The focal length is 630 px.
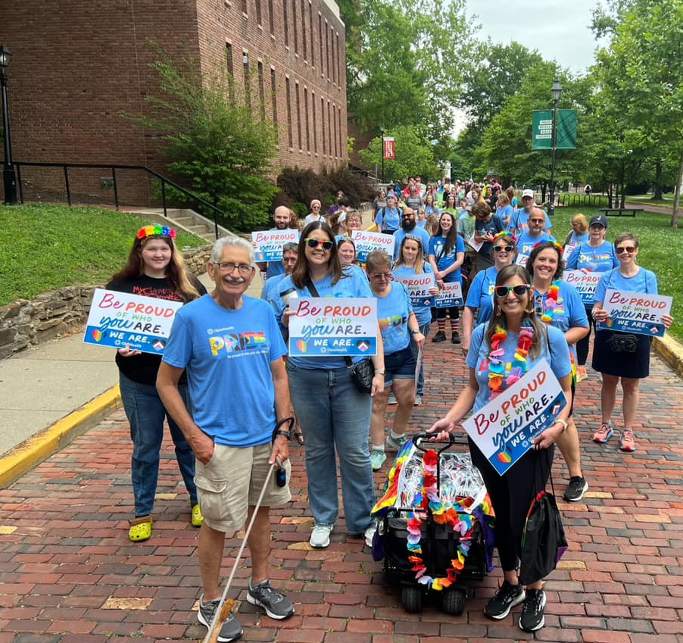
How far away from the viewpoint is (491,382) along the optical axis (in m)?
3.53

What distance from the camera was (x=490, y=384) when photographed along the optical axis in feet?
11.6

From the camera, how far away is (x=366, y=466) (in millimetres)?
4228

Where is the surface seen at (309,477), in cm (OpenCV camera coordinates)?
(-22, 108, 438)

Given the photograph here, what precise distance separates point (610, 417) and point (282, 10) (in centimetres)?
2895

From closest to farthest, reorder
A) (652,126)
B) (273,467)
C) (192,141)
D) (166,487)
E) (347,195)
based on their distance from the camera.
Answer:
(273,467), (166,487), (192,141), (652,126), (347,195)

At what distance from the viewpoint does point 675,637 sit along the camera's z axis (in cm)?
338

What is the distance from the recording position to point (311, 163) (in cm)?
3512

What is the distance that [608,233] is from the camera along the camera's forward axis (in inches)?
935

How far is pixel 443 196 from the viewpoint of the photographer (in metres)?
37.4

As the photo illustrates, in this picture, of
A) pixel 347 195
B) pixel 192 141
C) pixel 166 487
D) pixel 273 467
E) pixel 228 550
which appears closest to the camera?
pixel 273 467

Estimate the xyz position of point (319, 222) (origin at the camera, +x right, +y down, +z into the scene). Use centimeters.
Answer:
(-15, -65, 417)

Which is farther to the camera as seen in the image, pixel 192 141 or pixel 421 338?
pixel 192 141

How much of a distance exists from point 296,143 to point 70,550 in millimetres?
29838

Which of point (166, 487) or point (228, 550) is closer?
point (228, 550)

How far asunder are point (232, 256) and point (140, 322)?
5.01 ft

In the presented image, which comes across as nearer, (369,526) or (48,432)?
(369,526)

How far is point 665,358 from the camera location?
29.9ft

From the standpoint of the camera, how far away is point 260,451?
3409 millimetres

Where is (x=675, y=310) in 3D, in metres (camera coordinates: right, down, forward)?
(5.86, -0.20, 11.05)

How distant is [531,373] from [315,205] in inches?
342

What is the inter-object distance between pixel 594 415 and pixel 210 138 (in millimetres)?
15075

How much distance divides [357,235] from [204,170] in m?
10.3
